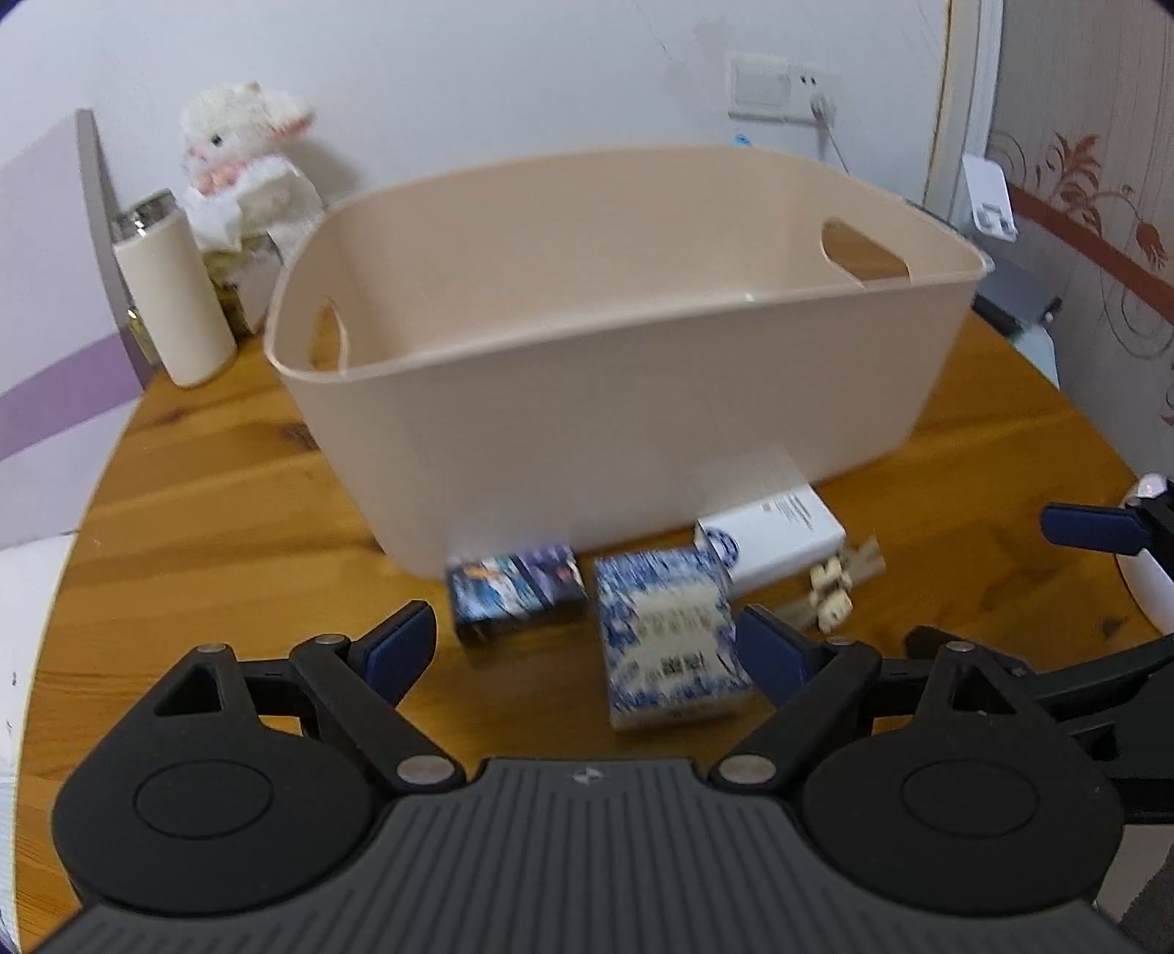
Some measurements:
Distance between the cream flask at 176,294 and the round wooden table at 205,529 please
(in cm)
Roughly 19.1 cm in a straight line.
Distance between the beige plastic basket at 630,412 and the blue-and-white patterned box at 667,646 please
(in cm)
Roughly 7.9 cm in a straight line.
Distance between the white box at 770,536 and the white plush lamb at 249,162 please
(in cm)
Roughly 54.5 cm in a straight line.
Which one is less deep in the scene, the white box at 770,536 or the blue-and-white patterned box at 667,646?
The blue-and-white patterned box sits closer.
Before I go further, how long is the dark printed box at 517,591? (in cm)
Looks like 5.0 cm.
